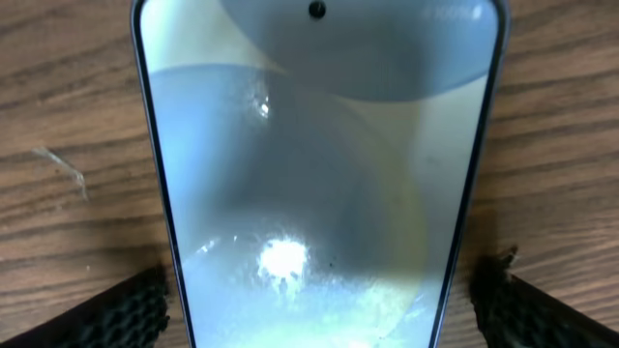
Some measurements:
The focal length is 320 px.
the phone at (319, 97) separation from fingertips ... 0.057 m
